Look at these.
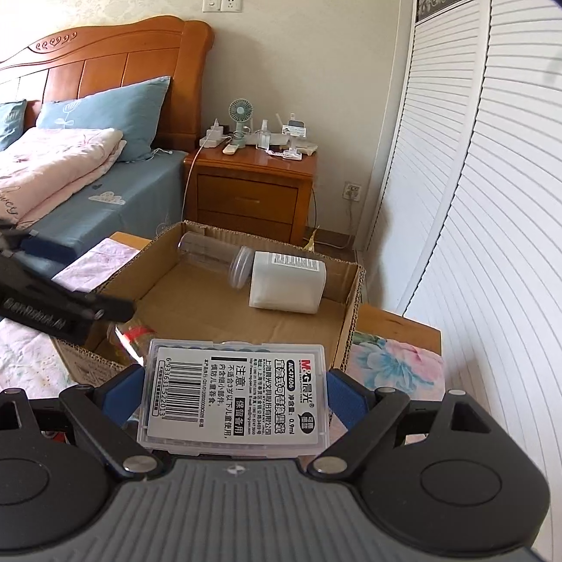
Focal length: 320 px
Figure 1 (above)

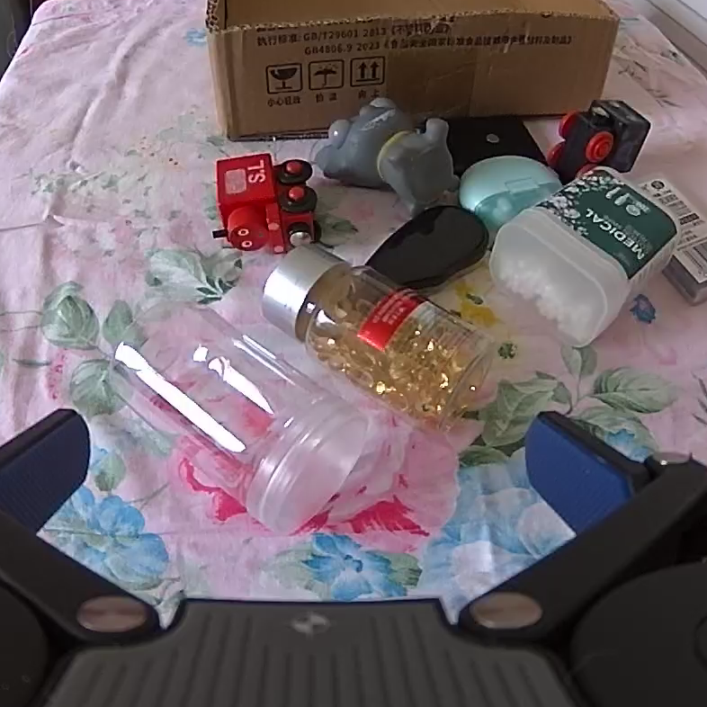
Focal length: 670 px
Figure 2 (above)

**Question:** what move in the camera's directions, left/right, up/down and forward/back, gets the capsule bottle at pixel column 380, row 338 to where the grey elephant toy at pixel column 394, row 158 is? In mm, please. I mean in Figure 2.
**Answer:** right 15 / up 78 / forward 74

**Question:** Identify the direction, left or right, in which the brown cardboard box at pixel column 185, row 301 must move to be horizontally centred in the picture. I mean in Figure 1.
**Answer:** right

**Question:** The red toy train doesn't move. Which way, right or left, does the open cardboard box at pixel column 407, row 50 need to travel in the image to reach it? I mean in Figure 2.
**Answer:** left

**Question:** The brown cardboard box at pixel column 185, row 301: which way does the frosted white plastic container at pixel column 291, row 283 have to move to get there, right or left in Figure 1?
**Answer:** left

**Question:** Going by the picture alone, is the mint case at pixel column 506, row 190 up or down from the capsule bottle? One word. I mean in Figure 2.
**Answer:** up

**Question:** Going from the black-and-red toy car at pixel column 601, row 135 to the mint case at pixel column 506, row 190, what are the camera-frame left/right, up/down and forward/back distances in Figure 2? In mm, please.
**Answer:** left 55 / down 31 / forward 3

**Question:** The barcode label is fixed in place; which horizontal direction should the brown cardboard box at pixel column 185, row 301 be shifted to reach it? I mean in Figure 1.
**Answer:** right

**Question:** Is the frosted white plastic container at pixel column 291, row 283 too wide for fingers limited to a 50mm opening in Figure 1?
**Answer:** yes

